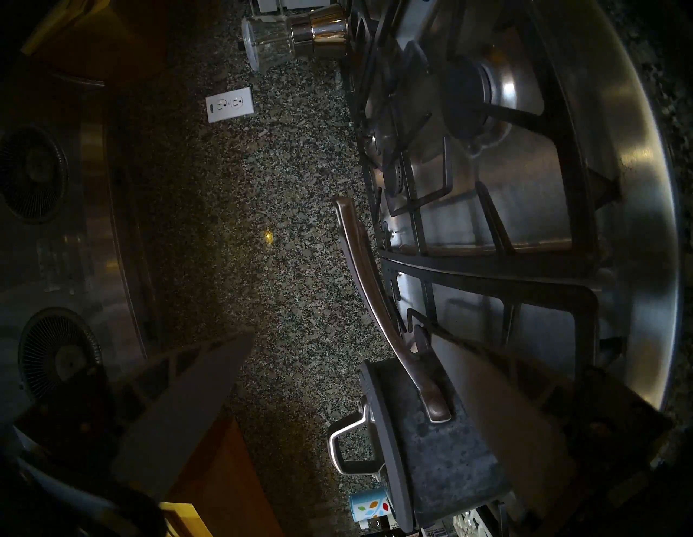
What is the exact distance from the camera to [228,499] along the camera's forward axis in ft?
1.53

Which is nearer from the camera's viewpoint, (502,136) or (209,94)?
(502,136)

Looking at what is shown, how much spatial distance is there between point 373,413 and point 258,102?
0.68m

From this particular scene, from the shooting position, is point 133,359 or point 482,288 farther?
point 133,359

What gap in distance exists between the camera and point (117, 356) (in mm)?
511

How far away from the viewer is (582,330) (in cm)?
11.6

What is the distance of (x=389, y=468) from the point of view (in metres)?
0.16

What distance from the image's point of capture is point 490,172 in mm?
177

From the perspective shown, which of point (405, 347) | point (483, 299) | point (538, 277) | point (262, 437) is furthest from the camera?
point (262, 437)

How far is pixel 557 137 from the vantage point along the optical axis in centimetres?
11.2

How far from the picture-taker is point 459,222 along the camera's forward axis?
23.3 cm

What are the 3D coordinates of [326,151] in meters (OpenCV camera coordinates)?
(-0.037, -0.270, 0.609)

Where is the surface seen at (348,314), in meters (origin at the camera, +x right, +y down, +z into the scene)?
(0.016, 0.117, 0.638)

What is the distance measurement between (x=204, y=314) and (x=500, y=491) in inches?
25.23

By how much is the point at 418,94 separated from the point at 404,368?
264 millimetres

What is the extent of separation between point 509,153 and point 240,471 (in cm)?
78.6

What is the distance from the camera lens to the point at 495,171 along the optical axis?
17.1 centimetres

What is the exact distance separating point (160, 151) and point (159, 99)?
142 mm

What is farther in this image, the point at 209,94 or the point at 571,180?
the point at 209,94

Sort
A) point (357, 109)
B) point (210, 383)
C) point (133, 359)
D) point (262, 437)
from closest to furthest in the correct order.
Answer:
point (210, 383), point (357, 109), point (133, 359), point (262, 437)

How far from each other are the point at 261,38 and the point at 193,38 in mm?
370

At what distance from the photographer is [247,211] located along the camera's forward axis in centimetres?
60.5

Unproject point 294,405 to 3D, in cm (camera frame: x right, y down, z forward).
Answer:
(-12.2, 35.3, 64.4)
